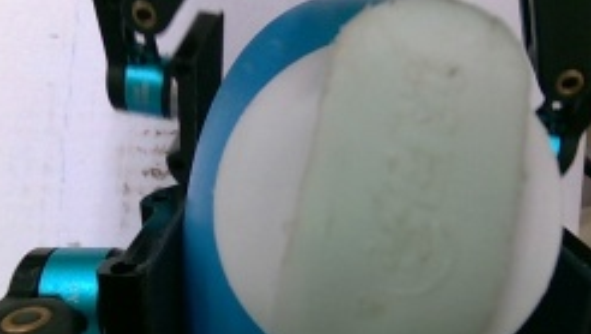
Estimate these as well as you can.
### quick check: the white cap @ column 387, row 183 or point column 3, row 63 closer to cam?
It looks like the white cap @ column 387, row 183 is nearer.

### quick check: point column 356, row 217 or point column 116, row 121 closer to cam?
It looks like point column 356, row 217 is nearer.

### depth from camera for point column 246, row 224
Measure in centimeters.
Close to 6.8 cm.

